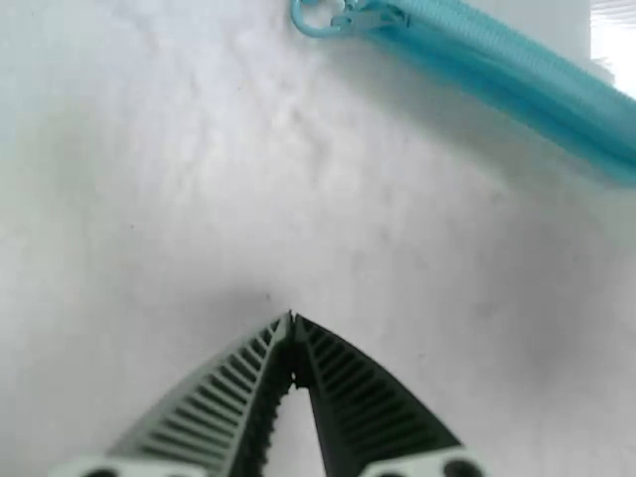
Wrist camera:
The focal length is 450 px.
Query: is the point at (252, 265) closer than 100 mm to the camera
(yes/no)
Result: No.
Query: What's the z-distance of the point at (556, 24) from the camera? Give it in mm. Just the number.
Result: 174
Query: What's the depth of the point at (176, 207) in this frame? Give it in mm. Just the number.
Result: 176
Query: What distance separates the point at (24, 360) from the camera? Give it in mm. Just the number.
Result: 173
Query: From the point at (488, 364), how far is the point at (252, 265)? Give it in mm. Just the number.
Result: 93
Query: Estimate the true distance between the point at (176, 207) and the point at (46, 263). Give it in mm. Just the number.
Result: 55
